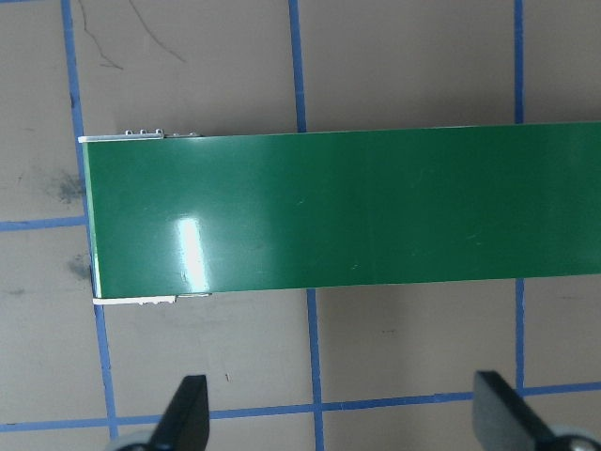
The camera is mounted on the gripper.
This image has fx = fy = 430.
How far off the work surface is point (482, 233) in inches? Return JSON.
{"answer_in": 3}
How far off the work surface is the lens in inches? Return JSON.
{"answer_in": 19}
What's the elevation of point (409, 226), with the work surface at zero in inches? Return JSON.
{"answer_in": 3}
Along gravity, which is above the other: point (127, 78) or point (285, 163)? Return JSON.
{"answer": "point (285, 163)"}
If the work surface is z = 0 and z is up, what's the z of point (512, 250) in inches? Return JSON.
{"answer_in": 3}
